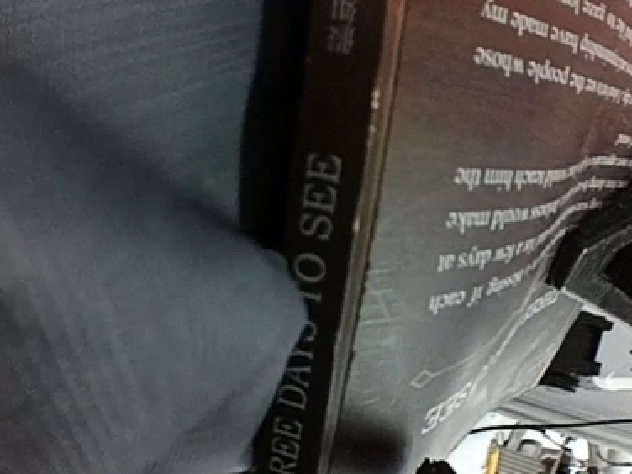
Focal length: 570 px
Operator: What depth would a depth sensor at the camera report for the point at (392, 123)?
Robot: 6.3 centimetres
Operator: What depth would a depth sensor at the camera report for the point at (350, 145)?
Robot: 6.2 centimetres
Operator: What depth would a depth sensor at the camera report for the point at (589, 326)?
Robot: 53.5 centimetres
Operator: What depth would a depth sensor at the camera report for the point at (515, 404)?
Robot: 85.5 centimetres
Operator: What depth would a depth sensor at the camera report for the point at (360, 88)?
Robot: 5.9 centimetres
